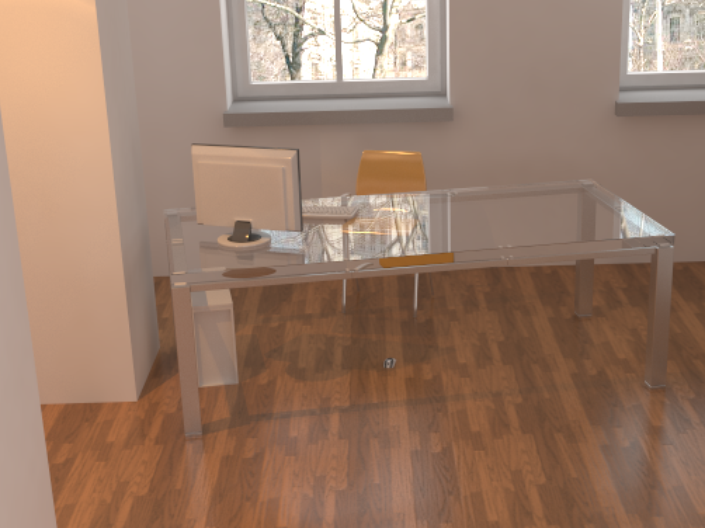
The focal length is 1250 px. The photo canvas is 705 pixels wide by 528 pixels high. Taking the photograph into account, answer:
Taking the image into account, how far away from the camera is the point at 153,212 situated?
24.8 ft

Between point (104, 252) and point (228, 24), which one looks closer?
point (104, 252)

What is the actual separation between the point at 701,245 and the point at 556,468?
119 inches

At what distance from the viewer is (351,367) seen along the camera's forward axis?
617cm

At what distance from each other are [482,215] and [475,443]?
47.5 inches

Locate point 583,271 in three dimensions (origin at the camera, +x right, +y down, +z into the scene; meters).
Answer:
(1.24, 0.04, 6.66)

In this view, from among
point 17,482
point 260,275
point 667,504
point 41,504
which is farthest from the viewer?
point 260,275

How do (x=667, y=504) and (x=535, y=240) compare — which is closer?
(x=667, y=504)

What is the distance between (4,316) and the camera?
151 inches

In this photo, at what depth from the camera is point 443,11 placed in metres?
7.54

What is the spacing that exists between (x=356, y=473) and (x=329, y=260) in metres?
0.93

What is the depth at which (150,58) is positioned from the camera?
7.29 meters

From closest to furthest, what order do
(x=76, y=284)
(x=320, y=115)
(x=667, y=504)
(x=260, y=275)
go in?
(x=667, y=504)
(x=260, y=275)
(x=76, y=284)
(x=320, y=115)

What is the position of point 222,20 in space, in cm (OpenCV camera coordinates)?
(-75, -140, 730)

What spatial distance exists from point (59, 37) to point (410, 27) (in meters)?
4.36

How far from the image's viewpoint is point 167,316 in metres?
6.97

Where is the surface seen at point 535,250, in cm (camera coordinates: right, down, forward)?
(81, -6, 547)

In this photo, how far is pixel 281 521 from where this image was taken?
15.4ft

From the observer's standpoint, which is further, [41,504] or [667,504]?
[667,504]

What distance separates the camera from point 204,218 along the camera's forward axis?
5.73m

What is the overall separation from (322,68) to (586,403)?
14.7 feet

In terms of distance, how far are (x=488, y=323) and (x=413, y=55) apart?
10.7 feet

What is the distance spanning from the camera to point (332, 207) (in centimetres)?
610
